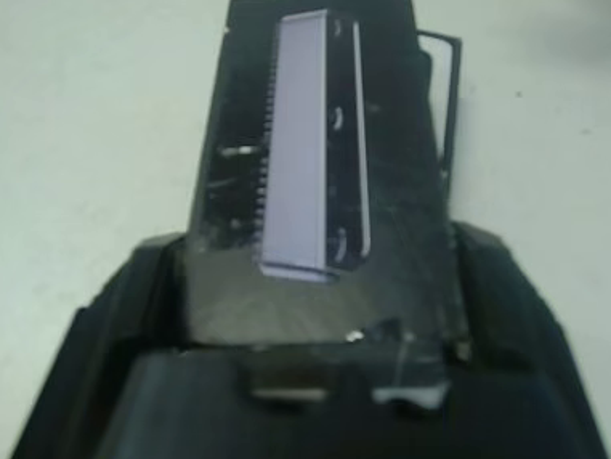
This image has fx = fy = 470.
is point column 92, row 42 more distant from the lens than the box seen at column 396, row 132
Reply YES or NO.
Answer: YES
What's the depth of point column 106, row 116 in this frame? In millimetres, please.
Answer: ~186 millimetres
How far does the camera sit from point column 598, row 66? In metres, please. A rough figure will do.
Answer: ~0.23 metres
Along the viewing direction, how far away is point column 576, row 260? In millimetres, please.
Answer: ~159 millimetres
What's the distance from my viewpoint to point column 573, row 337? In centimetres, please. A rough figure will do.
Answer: ~14 centimetres
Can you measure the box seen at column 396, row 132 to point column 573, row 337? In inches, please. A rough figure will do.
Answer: ~3 inches
